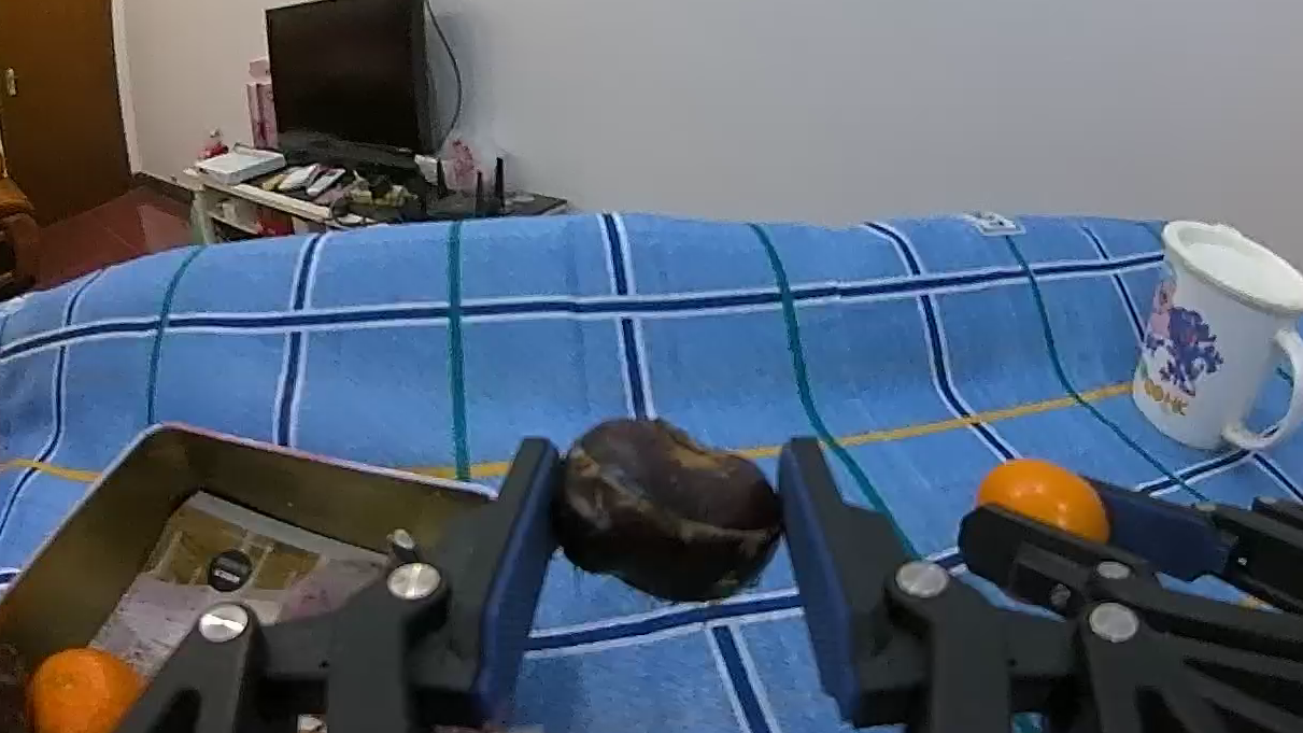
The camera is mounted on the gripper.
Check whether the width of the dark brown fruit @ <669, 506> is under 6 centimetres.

Yes

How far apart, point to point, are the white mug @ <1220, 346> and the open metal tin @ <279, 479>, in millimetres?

Looks like 407 millimetres.

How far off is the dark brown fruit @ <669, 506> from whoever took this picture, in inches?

About 4.0 inches from the camera.

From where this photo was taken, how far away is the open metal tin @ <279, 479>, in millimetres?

192 millimetres or so.

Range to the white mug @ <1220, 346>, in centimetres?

It's 23.5 centimetres away.

